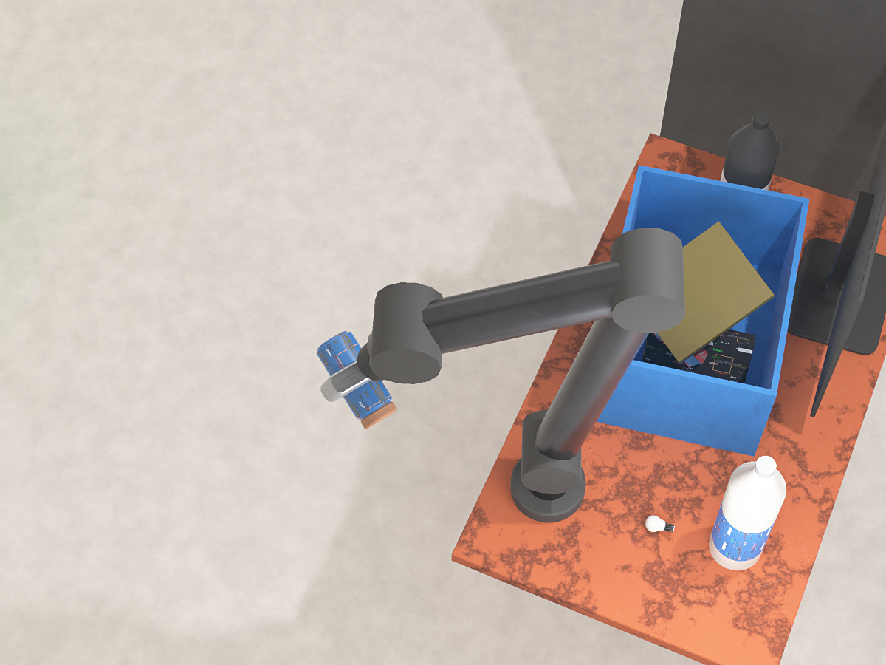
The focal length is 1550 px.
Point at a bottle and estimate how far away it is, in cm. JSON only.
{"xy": [747, 513], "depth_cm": 238.2}
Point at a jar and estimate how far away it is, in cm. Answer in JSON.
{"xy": [367, 395], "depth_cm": 231.3}
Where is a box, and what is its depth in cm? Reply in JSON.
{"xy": [714, 292], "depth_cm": 261.7}
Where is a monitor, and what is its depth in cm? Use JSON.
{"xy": [845, 284], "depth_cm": 273.4}
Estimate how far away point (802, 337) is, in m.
2.790
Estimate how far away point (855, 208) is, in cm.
260.1
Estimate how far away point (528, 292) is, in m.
2.062
